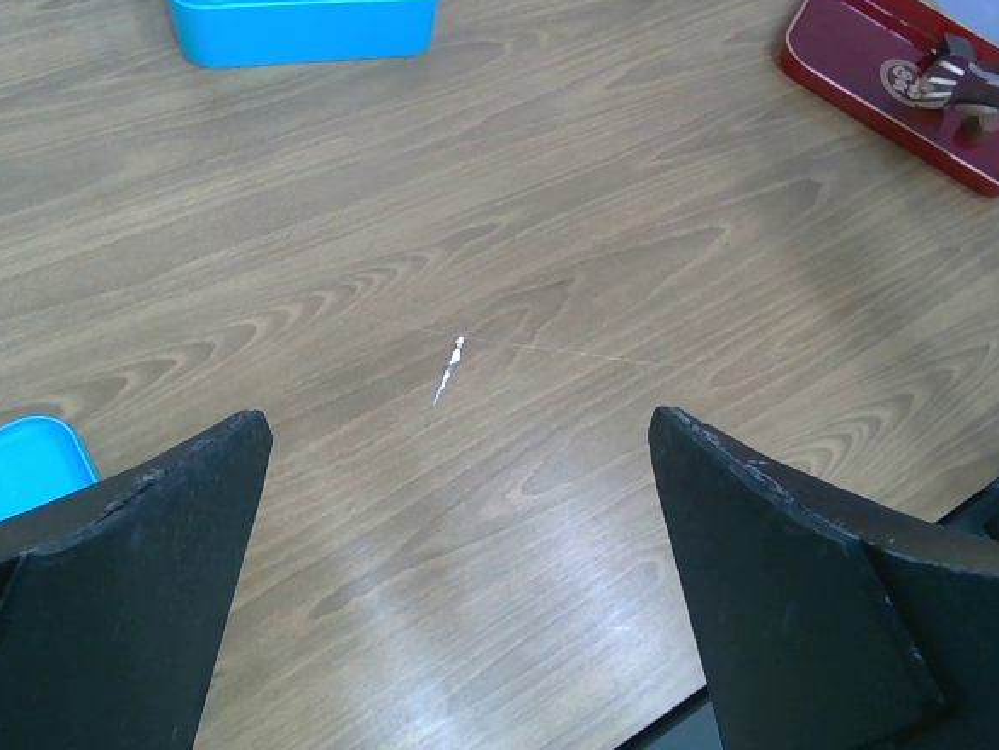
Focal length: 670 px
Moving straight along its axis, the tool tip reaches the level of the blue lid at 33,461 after ninety-six millimetres.
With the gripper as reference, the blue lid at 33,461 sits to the left.
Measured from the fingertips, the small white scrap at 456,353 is two hundred seventy-four millimetres away.
